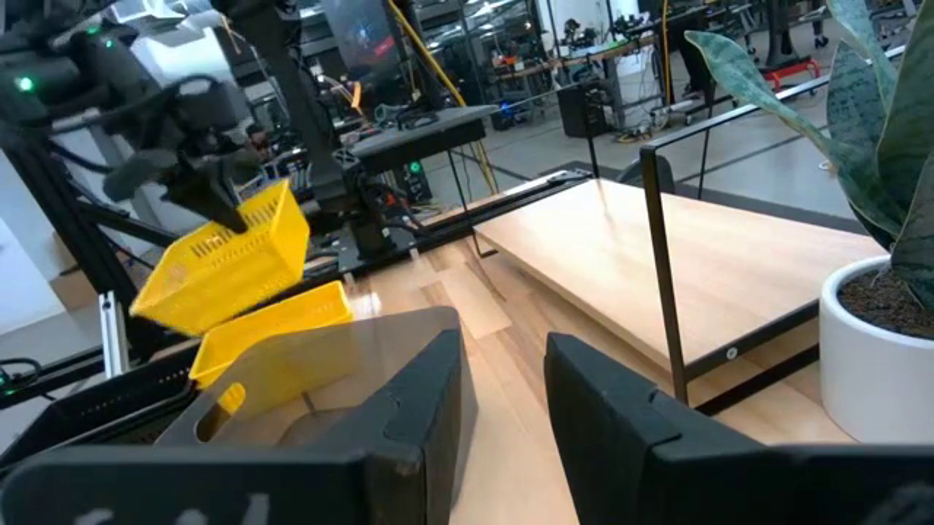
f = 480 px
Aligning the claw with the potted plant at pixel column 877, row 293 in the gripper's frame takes 20 centimetres to the right and 4 centimetres down.
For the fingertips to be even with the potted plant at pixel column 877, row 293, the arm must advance 12 centimetres.
